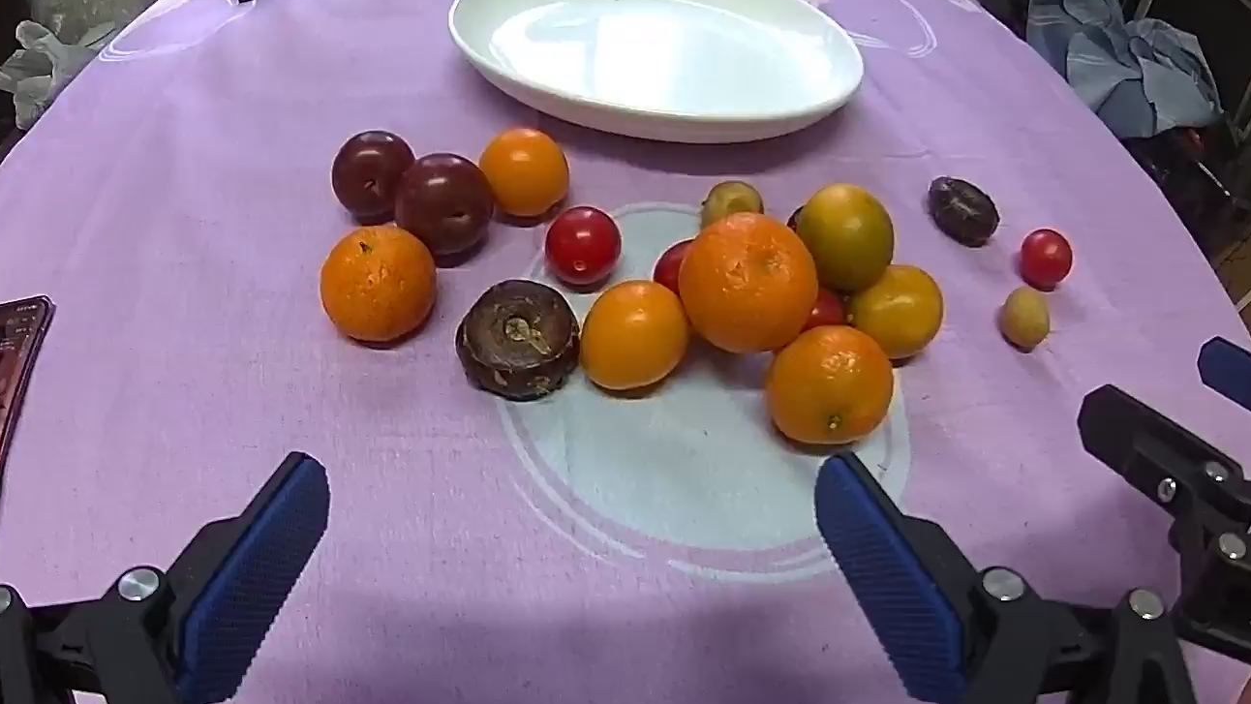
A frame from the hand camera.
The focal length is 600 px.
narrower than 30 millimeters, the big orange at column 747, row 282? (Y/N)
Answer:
N
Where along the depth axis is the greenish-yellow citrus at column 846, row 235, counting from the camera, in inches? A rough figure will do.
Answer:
8 inches or so.
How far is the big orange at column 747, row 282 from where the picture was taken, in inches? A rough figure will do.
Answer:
It's 7 inches away.
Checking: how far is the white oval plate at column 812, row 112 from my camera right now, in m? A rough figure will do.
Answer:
Looks like 0.26 meters.
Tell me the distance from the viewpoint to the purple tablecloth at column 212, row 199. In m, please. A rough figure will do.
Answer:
0.26 meters from the camera.
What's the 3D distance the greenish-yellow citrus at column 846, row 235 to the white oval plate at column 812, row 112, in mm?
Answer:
The distance is about 99 millimeters.
